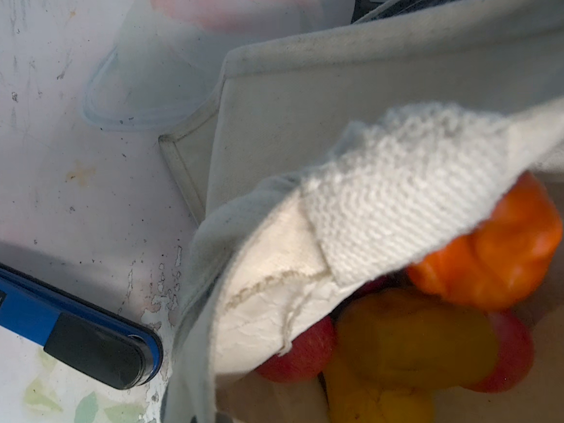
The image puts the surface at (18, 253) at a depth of 22.1 cm.
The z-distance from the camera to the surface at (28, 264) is 22.1 cm.
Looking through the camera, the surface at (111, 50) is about 28.9 cm away.
